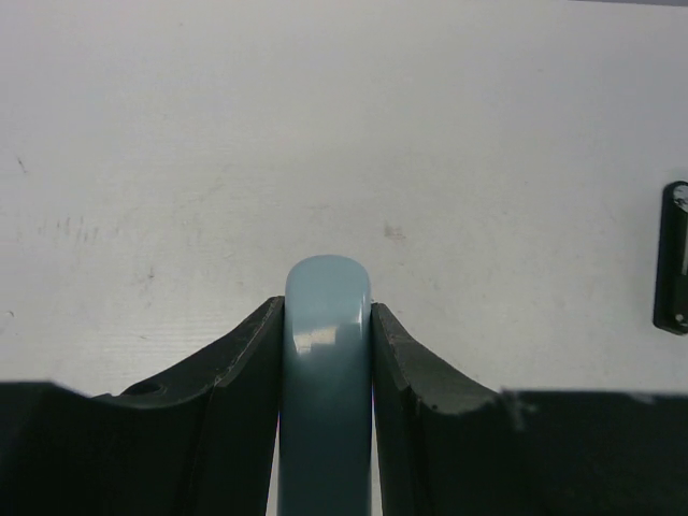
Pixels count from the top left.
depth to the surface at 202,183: 13.4 inches
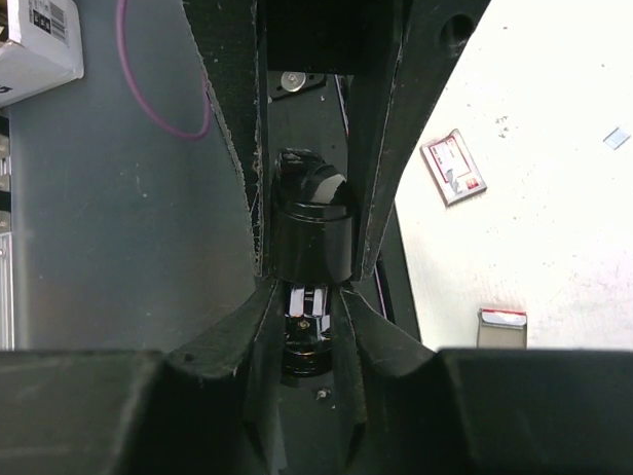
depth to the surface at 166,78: 20.8 inches
